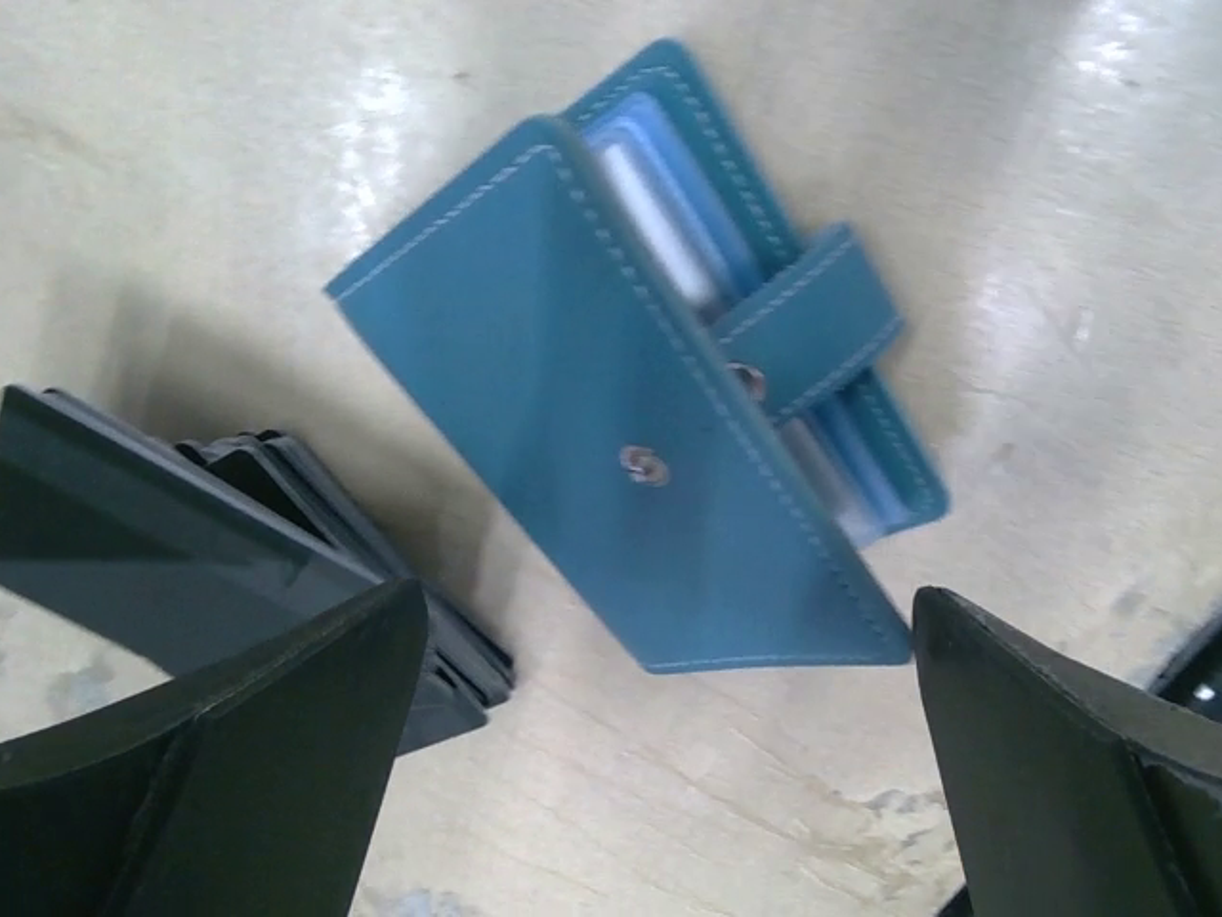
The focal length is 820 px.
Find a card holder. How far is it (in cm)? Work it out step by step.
Location: (610, 405)
Endpoints: (491, 150), (907, 638)
Size in the image = √((907 − 491)² + (638 − 150)²) = 641 px
Real size ≈ 9.9 cm
Depth = focal length × real size / size in the image = 820 × 9.9 / 641 = 12.7 cm
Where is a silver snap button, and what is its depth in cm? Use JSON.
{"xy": [648, 472], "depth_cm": 13.4}
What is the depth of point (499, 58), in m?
0.140
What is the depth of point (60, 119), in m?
0.151
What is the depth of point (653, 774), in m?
0.227
